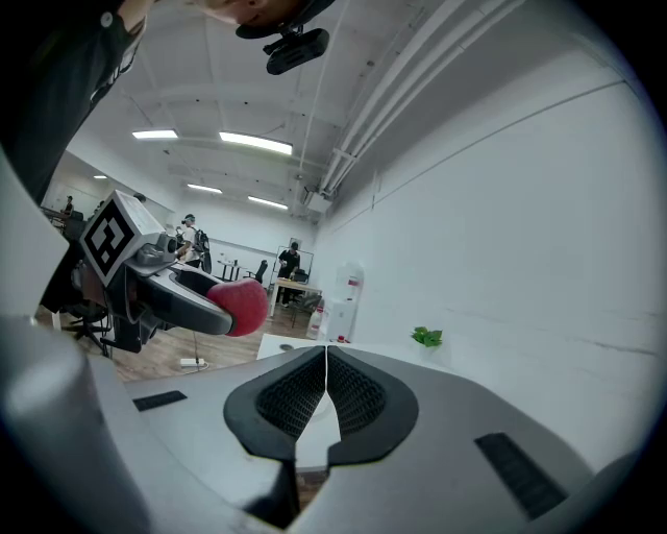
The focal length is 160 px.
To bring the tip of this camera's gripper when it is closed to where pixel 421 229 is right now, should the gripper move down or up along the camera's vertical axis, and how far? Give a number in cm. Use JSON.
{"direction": "up", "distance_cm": 34.6}

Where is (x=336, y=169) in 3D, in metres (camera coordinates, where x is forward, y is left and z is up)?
(2.417, -0.055, 1.662)

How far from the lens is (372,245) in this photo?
1821 mm

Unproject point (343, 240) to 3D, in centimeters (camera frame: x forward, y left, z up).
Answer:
(283.6, -19.3, 48.9)

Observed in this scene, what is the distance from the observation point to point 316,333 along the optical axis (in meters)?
2.468

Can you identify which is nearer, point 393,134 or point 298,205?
point 393,134

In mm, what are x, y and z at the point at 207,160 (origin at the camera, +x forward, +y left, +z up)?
(3077, 3383, 2901)

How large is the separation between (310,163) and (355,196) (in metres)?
1.437

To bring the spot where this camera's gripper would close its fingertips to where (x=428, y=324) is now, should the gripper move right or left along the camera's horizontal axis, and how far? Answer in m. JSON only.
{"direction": "right", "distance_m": 0.612}

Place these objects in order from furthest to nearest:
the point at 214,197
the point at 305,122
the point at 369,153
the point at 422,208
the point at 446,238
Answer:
the point at 214,197, the point at 369,153, the point at 305,122, the point at 422,208, the point at 446,238

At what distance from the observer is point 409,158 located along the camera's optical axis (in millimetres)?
1416

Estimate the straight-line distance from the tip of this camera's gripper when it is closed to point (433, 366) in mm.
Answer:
926

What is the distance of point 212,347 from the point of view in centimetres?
141.4

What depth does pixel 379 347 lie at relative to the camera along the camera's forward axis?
2.855 ft

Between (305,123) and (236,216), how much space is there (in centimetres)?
372.8

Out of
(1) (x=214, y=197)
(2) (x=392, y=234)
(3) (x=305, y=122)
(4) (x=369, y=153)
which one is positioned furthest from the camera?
(1) (x=214, y=197)

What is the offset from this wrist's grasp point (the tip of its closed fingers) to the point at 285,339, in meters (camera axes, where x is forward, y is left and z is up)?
(0.618, 0.231, -0.308)

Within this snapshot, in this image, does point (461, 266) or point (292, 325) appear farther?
point (292, 325)

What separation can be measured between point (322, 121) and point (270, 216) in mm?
3496

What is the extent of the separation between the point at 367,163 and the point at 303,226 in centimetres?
318.0

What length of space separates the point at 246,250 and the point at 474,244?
5.363 metres

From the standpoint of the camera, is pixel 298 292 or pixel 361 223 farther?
pixel 298 292

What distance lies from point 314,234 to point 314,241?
25.9 centimetres

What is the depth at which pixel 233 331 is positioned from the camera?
0.144 meters

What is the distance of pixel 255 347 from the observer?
176.8 cm

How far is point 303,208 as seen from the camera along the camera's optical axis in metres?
4.993

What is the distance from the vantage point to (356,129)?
56.58 inches
